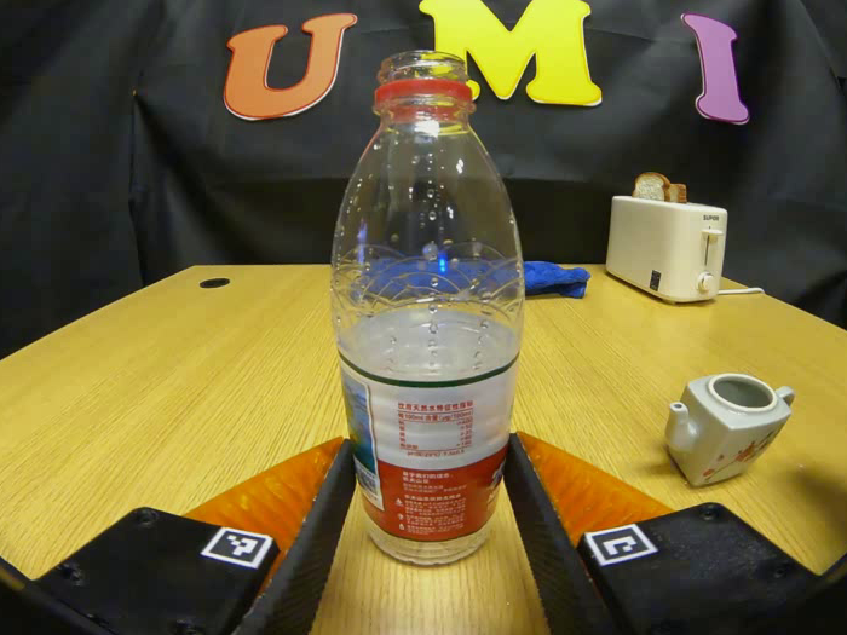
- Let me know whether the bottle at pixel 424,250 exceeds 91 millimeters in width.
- no
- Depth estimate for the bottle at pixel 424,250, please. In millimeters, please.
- 96 millimeters
